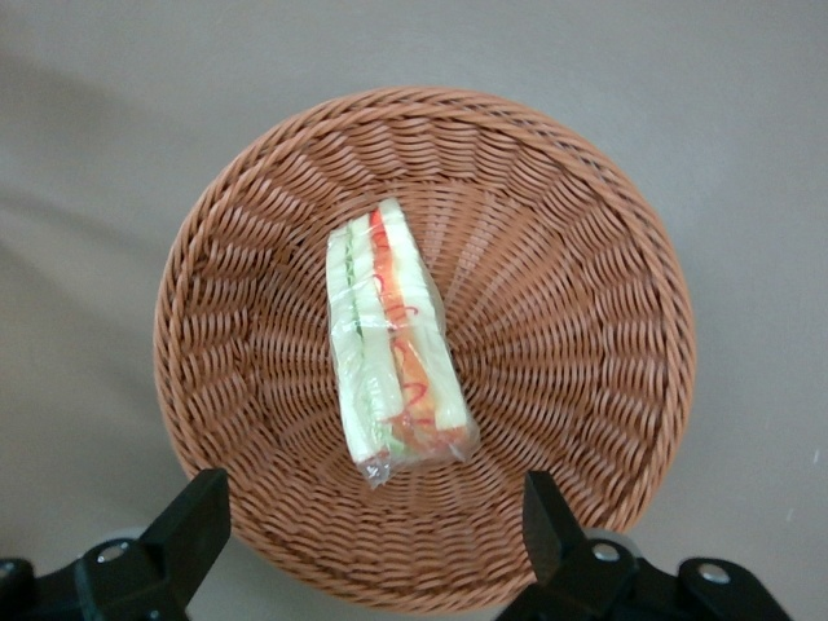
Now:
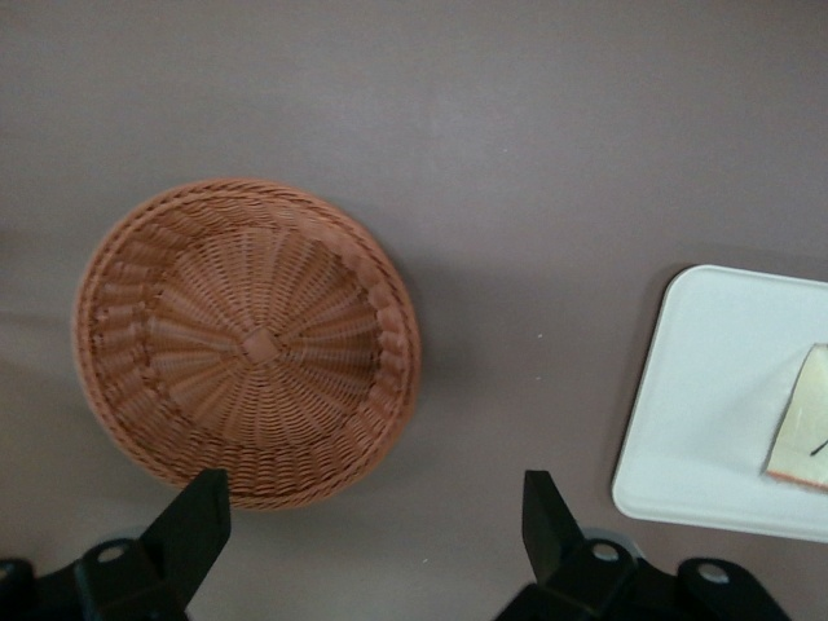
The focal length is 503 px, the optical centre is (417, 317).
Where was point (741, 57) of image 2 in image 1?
out of view
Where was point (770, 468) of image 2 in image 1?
out of view
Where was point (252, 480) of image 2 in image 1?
[348, 551]
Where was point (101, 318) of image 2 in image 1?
[212, 256]
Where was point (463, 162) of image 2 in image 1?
[810, 176]
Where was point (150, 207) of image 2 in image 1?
[350, 107]
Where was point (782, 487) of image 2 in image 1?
out of view
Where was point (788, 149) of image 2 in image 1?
out of view
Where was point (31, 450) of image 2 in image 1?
[43, 410]
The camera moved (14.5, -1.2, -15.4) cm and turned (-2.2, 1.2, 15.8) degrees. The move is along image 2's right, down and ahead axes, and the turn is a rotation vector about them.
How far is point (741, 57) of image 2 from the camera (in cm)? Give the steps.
In image 1: out of view, so can't triangulate
Depth ~ 41.9 cm
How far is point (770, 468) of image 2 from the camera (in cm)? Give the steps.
In image 1: out of view, so can't triangulate
Depth ~ 50.4 cm
